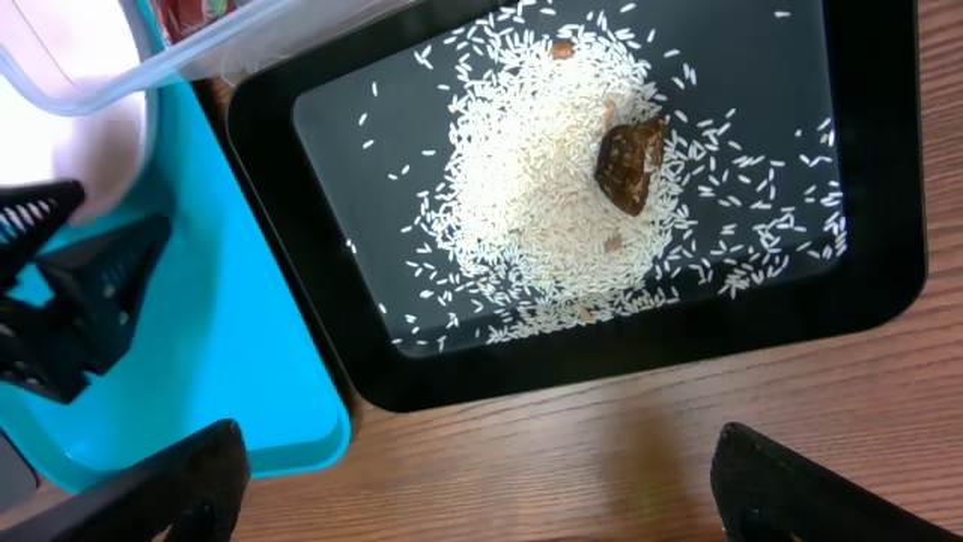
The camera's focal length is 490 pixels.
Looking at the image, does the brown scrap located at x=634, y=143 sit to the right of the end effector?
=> yes
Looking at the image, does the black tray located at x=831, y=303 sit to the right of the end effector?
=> yes
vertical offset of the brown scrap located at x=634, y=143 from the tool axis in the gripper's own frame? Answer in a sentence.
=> The up/down offset of the brown scrap located at x=634, y=143 from the tool axis, in the gripper's frame, is 1.3 in up.
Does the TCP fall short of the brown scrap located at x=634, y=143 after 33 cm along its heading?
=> no
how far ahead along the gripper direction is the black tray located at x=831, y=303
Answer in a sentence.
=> Depth-wise, along the approach, the black tray located at x=831, y=303 lies in front of the fingers by 5.3 in.
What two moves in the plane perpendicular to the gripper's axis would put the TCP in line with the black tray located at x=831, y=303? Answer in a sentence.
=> The in-plane displacement from the gripper axis to the black tray located at x=831, y=303 amounts to 6.7 in right and 1.6 in down.
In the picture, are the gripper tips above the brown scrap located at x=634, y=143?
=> No.
